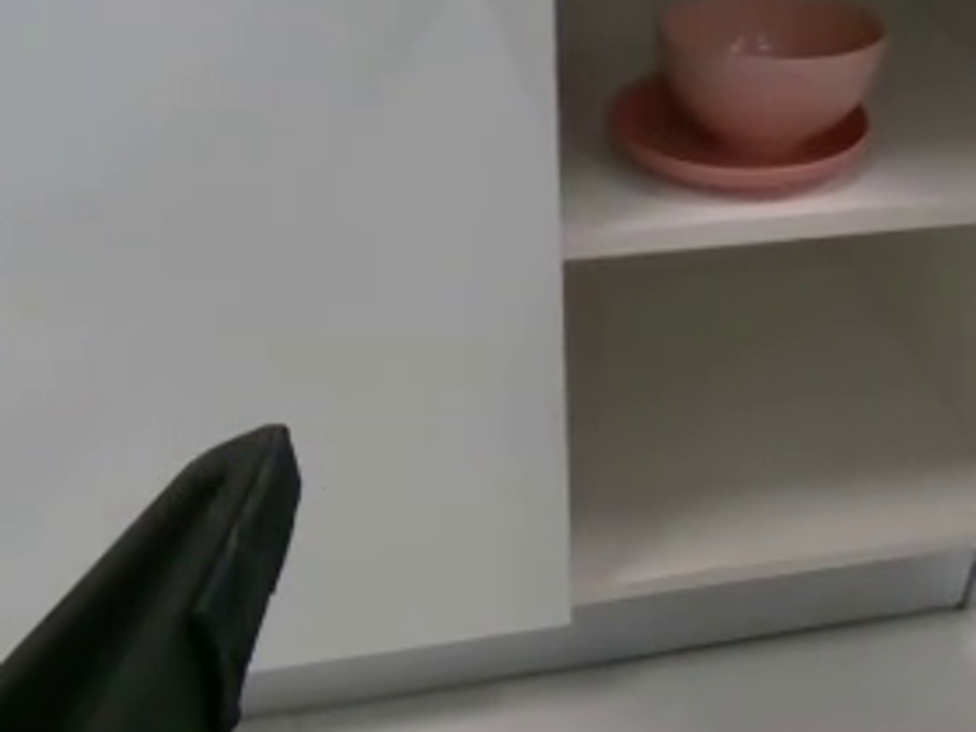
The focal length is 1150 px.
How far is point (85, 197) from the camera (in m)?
0.550
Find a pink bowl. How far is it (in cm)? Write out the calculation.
Position in the image: (736, 78)
Edges: (666, 73), (872, 73)
Size in pixels = 872 − 666 = 206 px
Actual size ≈ 12.3 cm
Depth = focal length × actual size ÷ size in pixels = 1150 × 12.3 ÷ 206 = 68.7 cm
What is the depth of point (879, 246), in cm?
103.4
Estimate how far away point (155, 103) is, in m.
0.528
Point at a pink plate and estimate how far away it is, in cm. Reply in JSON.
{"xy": [673, 148], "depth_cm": 69.4}
